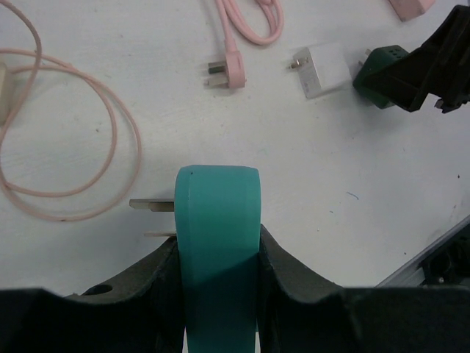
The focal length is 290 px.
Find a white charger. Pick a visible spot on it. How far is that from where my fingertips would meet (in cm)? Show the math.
Where the fingertips would meet: at (223, 226), depth ≈ 14.8 cm
White charger: at (320, 65), depth ≈ 33.0 cm
Forward = object depth − fingertip depth = 33.0 − 14.8 = 18.2 cm
Right of the fingertips ≈ 10.2 cm
Down from the fingertips ≈ -15.5 cm
Total distance = √(forward² + right² + down²) = √(18.2² + 10.2² + (-15.5)²) = 26.0 cm
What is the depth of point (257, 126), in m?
0.320
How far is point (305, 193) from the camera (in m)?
0.347
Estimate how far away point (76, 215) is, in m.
0.235
